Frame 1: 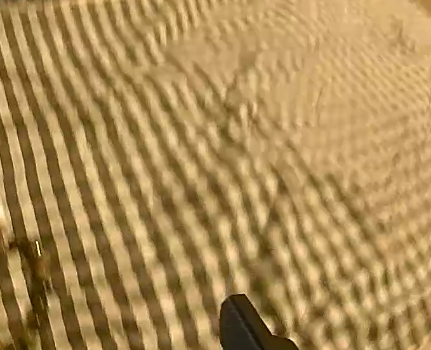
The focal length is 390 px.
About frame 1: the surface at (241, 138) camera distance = 332 millimetres
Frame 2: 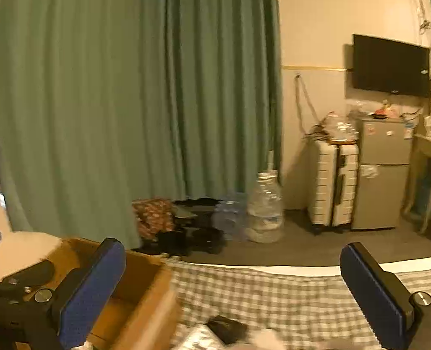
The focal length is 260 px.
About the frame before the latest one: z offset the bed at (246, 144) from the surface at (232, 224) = 46 millimetres
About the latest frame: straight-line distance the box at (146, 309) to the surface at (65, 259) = 228 millimetres
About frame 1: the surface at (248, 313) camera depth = 100 millimetres
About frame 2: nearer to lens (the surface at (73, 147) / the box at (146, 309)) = the box at (146, 309)
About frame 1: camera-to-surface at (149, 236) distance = 265 millimetres
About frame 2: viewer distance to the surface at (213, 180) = 2222 millimetres
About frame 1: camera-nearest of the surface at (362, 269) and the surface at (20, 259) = the surface at (20, 259)
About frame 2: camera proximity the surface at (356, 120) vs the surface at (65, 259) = the surface at (65, 259)
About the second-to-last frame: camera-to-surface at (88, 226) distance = 259 millimetres
